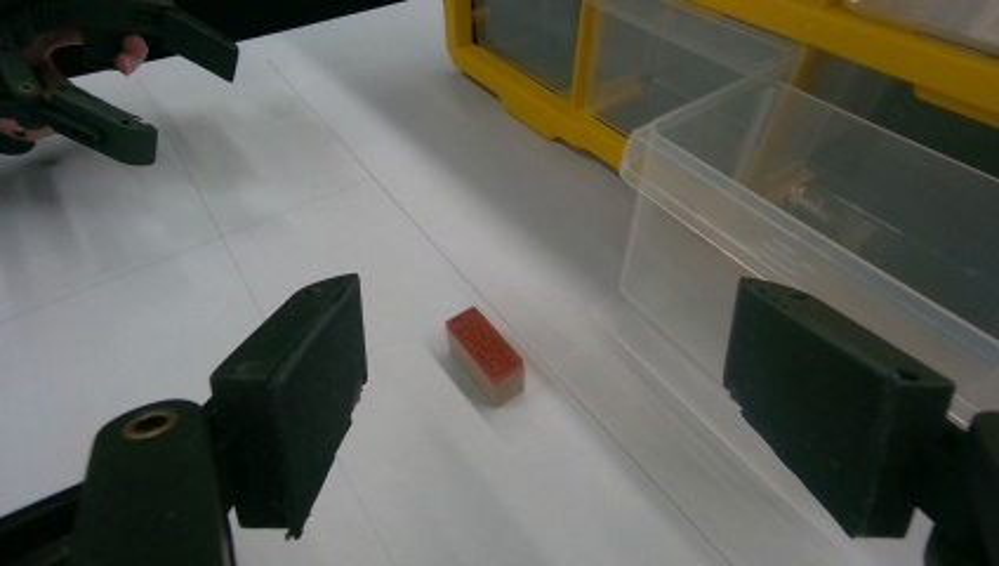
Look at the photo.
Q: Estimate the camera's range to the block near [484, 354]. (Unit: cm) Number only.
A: 20
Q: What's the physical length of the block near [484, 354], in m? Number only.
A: 0.04
